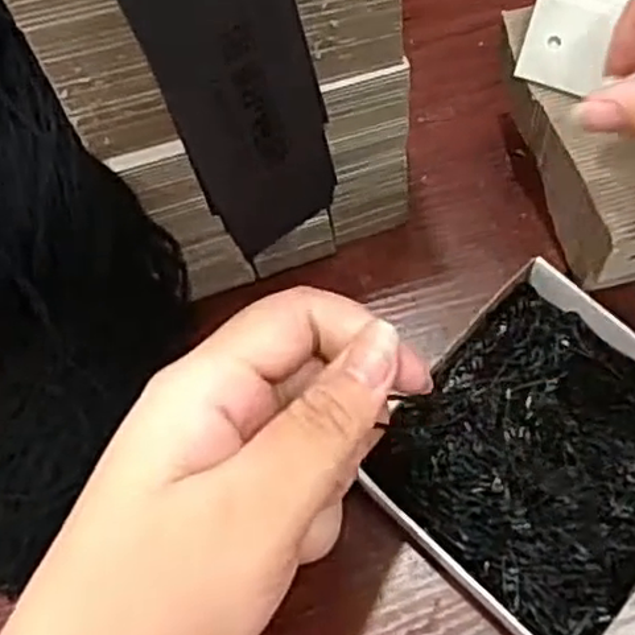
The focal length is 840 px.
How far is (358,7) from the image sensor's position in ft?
0.766

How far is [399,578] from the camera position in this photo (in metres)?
0.310

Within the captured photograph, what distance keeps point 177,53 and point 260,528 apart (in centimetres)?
10.6

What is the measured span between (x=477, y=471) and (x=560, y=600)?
1.91 inches

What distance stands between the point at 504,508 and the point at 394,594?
49mm

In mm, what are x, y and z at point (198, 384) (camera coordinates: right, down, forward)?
(-29, 16, 218)

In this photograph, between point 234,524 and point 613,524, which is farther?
point 613,524

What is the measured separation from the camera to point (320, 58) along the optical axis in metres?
0.244

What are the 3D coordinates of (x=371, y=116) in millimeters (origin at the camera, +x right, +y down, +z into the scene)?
(18, -67, 278)

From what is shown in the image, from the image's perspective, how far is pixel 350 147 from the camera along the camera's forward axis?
0.284 meters

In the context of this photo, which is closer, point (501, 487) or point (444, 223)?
point (501, 487)

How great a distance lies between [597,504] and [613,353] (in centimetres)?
5.6

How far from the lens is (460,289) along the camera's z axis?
13.62 inches

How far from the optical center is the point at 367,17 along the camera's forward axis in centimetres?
23.7

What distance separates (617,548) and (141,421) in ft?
0.547

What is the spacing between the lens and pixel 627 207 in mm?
274

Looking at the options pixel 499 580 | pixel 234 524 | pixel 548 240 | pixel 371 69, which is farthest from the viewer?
pixel 548 240

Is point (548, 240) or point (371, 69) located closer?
point (371, 69)

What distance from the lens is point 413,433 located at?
1.009ft

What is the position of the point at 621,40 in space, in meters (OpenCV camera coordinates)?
(0.089, -0.081, 0.232)

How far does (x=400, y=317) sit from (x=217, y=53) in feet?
0.603

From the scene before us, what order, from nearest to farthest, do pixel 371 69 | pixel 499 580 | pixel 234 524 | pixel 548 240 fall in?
pixel 234 524, pixel 371 69, pixel 499 580, pixel 548 240

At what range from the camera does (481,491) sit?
300mm
